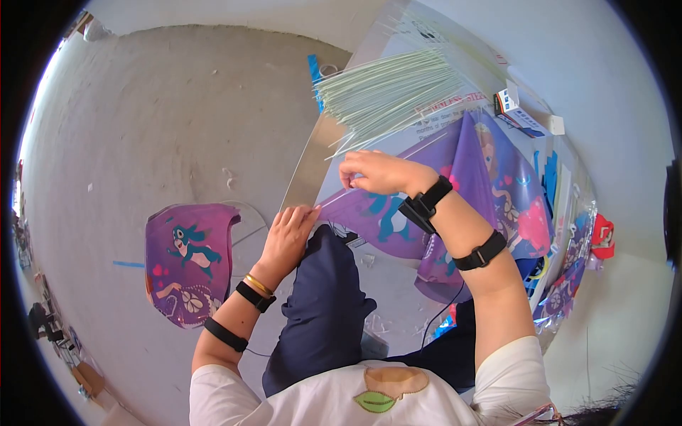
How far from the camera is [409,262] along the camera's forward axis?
1.635ft

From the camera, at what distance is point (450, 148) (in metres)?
0.479

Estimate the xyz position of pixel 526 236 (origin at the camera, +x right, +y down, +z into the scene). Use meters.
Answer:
(0.536, 0.062, 0.495)

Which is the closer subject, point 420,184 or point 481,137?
point 420,184

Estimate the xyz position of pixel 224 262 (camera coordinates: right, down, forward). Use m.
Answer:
(-0.291, 0.109, 0.447)

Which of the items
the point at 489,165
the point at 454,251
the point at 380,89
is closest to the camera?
the point at 454,251

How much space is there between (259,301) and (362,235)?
0.251 meters

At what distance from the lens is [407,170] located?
0.960ft

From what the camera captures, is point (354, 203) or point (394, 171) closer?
point (394, 171)

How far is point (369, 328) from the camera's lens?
3.320ft

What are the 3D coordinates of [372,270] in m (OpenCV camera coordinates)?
(0.111, 0.252, 0.974)

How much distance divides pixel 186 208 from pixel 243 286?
29.5cm

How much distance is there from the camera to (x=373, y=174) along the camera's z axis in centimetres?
32.1

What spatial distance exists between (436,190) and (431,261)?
10.11 inches

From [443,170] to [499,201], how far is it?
22.1cm

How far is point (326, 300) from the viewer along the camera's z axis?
27.3 cm

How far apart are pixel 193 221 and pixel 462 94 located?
77.1 centimetres

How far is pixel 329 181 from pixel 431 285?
351 millimetres

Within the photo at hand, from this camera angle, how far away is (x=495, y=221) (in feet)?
1.650

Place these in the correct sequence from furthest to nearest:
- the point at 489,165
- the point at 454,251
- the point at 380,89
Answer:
the point at 489,165 → the point at 380,89 → the point at 454,251

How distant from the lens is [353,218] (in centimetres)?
46.5

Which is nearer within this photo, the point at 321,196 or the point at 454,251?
the point at 454,251

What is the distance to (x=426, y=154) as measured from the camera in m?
0.475
